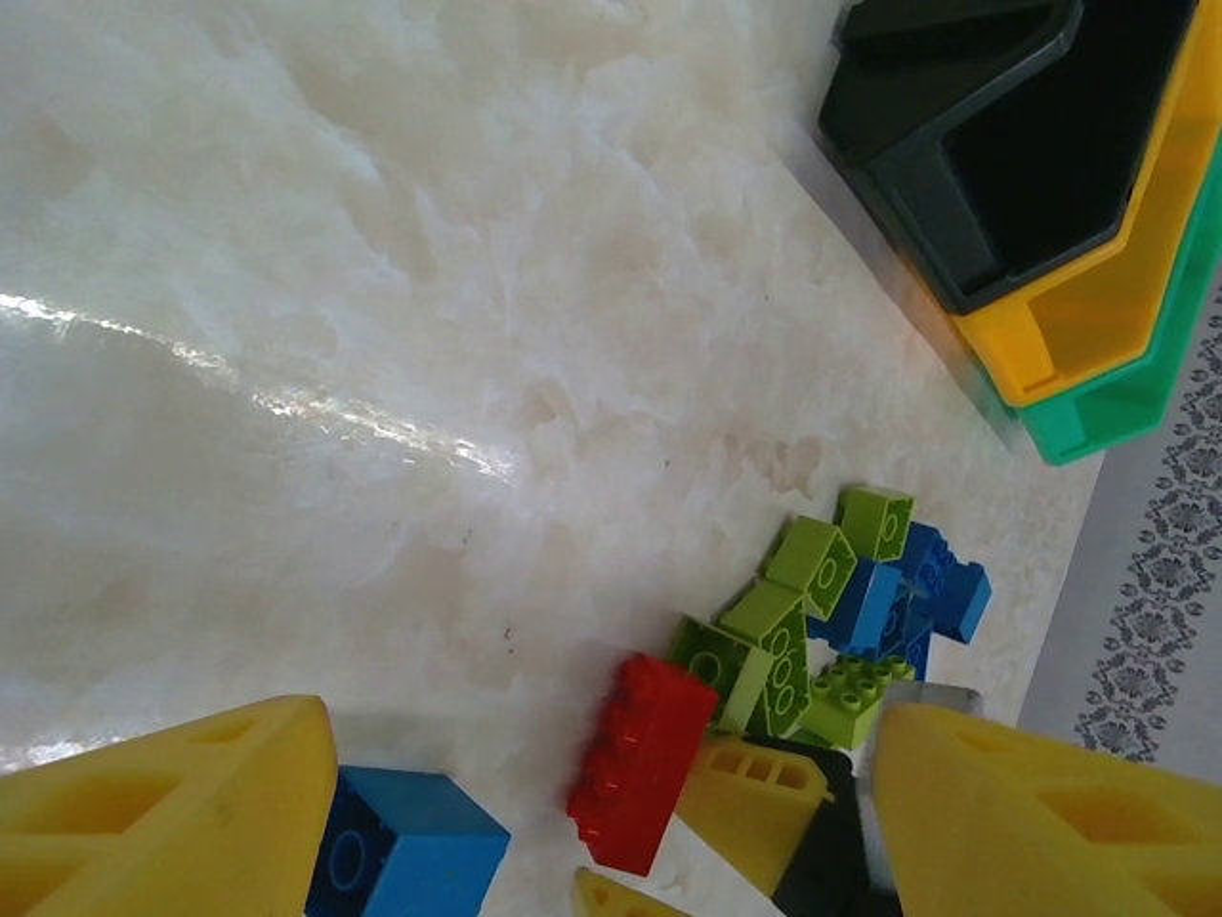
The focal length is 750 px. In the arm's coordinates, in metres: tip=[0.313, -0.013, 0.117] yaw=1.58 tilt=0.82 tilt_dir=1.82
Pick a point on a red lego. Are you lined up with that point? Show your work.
Red lego: pixel (640, 761)
Where the gripper would land if it went straight down: (261, 528)
Gap right in the picture ≈ 0.104 m
Gap up in the picture ≈ -0.104 m
Picture right, in the arm's axes = (cos(yaw), sin(yaw)) = (cos(1.58), sin(1.58)) = (-0.009, 1.000)
Picture up, in the arm's axes = (-sin(yaw), cos(yaw)) = (-1.000, -0.009)
Move = gap right × picture right + gap up × picture up = 0.104 × (-0.009, 1.000) + (-0.104) × (-1.000, -0.009) = (0.103, 0.105) m
New position = tip + move = (0.313, -0.013) + (0.103, 0.105) = (0.416, 0.092) m
Length of the move = √(0.103² + 0.105²) = 0.147 m
Lined up (within 0.02 m)? 0.147 ≥ 0.02, so no
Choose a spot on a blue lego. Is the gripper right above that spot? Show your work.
Blue lego: pixel (411, 851)
Where the gripper would land if it went straight down: (261, 528)
Gap right in the picture ≈ 0.013 m
Gap up in the picture ≈ -0.076 m
Picture right, in the arm's axes = (cos(yaw), sin(yaw)) = (cos(1.58), sin(1.58)) = (-0.009, 1.000)
Picture up, in the arm's axes = (-sin(yaw), cos(yaw)) = (-1.000, -0.009)
Move = gap right × picture right + gap up × picture up = 0.013 × (-0.009, 1.000) + (-0.076) × (-1.000, -0.009) = (0.076, 0.014) m
New position = tip + move = (0.313, -0.013) + (0.076, 0.014) = (0.389, 0.001) m
Length of the move = √(0.076² + 0.014²) = 0.077 m
Lined up (within 0.02 m)? 0.077 ≥ 0.02, so no
